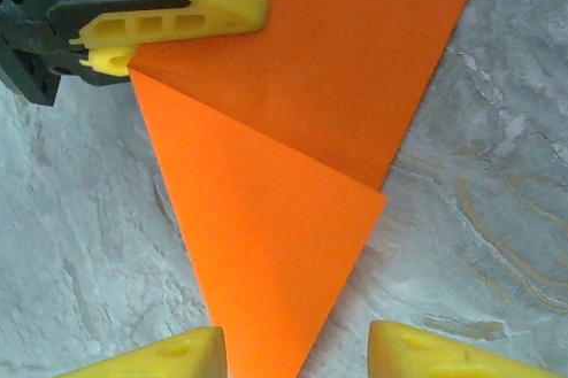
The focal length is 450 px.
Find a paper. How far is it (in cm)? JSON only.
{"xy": [276, 124], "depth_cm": 15.6}
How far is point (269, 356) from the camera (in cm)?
14.8
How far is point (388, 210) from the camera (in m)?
0.165
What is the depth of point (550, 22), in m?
0.165
